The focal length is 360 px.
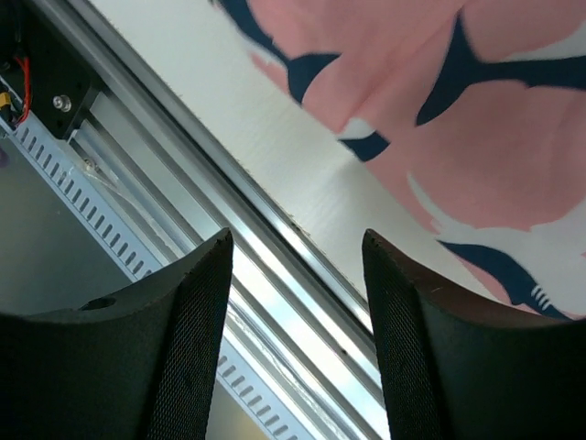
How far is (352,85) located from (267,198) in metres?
0.101

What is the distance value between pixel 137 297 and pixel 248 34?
0.765 ft

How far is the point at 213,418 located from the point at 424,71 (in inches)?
12.95

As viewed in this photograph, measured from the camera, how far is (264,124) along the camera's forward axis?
0.882ft

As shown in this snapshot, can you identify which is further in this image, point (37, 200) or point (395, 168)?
point (37, 200)

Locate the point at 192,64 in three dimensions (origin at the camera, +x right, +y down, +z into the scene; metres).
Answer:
(-0.084, -0.127, 0.282)

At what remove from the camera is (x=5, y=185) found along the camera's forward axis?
37.0cm

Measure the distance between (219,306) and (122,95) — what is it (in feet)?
0.857

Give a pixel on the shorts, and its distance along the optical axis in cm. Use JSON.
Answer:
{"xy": [476, 110], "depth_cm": 20.9}

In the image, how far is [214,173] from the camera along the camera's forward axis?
29.0cm

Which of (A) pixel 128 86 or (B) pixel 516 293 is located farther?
(A) pixel 128 86

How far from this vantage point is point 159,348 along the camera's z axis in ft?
0.251

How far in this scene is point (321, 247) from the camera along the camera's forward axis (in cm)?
26.9

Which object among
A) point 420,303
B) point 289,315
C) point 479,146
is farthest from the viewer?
point 289,315

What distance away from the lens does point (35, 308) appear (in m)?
0.381

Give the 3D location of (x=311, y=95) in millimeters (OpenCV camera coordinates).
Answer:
(8, -88, 245)

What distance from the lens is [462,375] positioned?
6.8cm

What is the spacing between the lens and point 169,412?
0.084 metres
